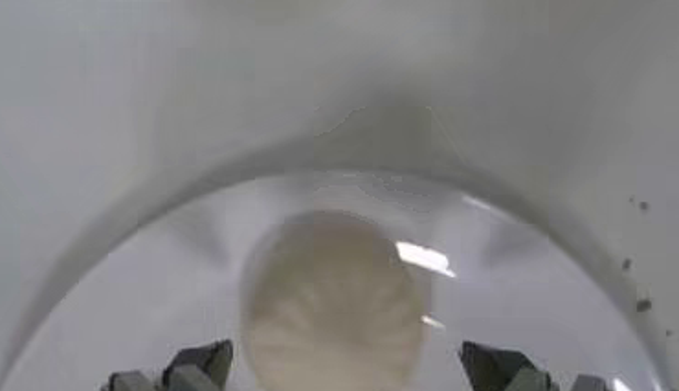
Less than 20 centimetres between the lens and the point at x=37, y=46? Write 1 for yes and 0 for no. 0
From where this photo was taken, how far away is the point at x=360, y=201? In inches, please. 10.6 inches
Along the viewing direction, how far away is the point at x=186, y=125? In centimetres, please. 27.9 centimetres
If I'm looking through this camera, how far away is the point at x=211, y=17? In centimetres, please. 28.7 centimetres
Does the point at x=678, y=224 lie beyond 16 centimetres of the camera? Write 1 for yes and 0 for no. 1
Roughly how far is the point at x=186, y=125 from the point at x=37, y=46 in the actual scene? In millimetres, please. 78 millimetres
